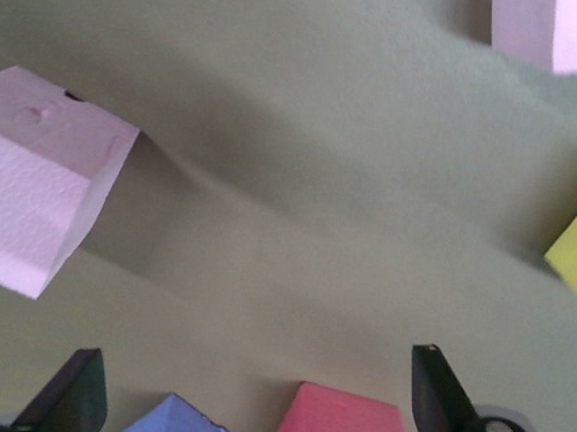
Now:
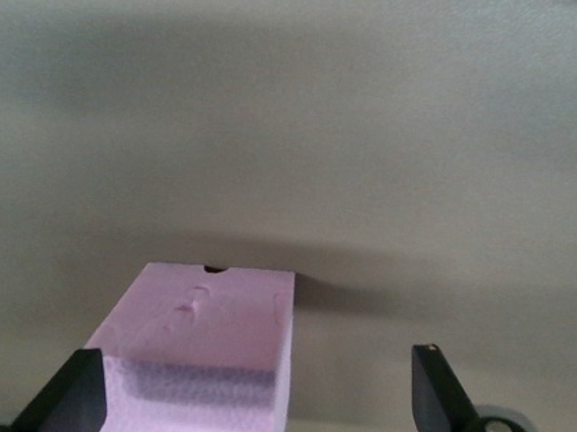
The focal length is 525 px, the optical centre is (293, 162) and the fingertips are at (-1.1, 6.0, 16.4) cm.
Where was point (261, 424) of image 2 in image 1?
[64, 210]
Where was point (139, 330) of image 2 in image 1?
out of view
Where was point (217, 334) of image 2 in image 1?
[55, 138]
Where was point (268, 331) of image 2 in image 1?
[99, 154]
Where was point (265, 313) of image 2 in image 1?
[102, 143]
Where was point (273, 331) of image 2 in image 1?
[104, 156]
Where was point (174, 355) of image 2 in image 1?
[12, 136]
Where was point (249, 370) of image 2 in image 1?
[71, 171]
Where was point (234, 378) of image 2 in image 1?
[55, 171]
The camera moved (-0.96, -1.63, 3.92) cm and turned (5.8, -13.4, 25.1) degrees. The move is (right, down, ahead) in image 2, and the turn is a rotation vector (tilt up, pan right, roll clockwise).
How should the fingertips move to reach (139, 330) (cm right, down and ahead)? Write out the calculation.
In image 1: out of view, so can't triangulate
Depth by eye ~ 17.0 cm
Right of the camera = (x - centre x) * depth / focal length = (139 - 293) * 17.0 / 525 = -5.0 cm
Down from the camera = (y - centre y) * depth / focal length = (330 - 162) * 17.0 / 525 = 5.4 cm
Offset = (right, down, depth) - fingertips = (-5.0, 5.4, 17.0) - (-1.1, 6.0, 16.4) = (-3.9, -0.6, 0.6) cm
Would the fingertips close on that exact spot? maybe
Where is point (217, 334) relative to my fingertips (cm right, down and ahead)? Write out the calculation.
In image 1: (55, 138)
Lens distortion: small
With the camera's turn undone = (55, 138) rotated by (-5.8, 13.4, -25.1) degrees = (209, 261)
Disparity in y = 261 - 334 = -73 px
Pixels from centre = 261 - 162 = 99 px
Depth = (focal length * move down - pixels from centre * move ahead) / disparity = (525 * (-1.63) - 99 * 3.92) / (-73) = (-855.75 - 388.08) / (-73) = -1243.83 / (-73) = 17.0 cm
Right of the camera = (x - centre x) * depth / focal length = (217 - 293) * 17.0 / 525 = -2.5 cm
Down from the camera = (y - centre y) * depth / focal length = (334 - 162) * 17.0 / 525 = 5.6 cm
Offset = (right, down, depth) - fingertips = (-2.5, 5.6, 17.0) - (-1.1, 6.0, 16.4) = (-1.4, -0.4, 0.6) cm
Would the fingertips close on that exact spot? maybe
